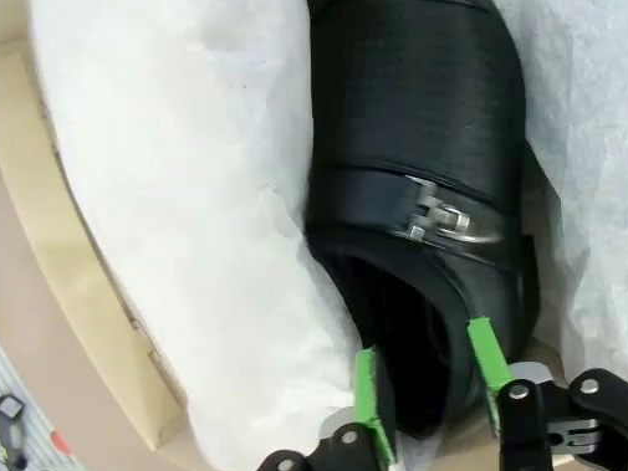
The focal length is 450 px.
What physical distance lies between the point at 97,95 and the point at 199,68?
5.6cm

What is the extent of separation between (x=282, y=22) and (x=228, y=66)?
0.027 metres

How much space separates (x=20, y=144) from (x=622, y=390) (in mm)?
342

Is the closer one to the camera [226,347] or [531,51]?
[531,51]

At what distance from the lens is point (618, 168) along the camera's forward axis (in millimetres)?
153

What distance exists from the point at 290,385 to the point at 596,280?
14.6 cm

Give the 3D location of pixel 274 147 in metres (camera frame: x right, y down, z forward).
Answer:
(-0.014, -0.031, 0.155)

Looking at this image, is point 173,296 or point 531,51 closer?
point 531,51

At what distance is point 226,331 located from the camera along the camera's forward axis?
0.190m

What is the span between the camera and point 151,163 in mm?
166

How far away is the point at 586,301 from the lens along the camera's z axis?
18.4 cm

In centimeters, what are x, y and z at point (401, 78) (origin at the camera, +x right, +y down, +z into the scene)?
(3.2, -5.8, 15.9)

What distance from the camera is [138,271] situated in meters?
0.196

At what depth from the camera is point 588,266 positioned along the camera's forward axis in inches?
6.93

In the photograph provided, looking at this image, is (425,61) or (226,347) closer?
(425,61)

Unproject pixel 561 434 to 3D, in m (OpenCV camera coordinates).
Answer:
(0.061, 0.050, 0.092)

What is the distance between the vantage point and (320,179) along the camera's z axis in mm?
171

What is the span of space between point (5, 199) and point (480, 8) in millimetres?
377

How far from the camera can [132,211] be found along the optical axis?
181mm

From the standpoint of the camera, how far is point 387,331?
0.183m

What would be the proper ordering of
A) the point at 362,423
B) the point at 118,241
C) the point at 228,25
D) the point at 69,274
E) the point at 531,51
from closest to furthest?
the point at 362,423, the point at 228,25, the point at 531,51, the point at 118,241, the point at 69,274

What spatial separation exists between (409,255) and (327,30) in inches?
3.75

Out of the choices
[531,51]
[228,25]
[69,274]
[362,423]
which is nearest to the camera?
[362,423]
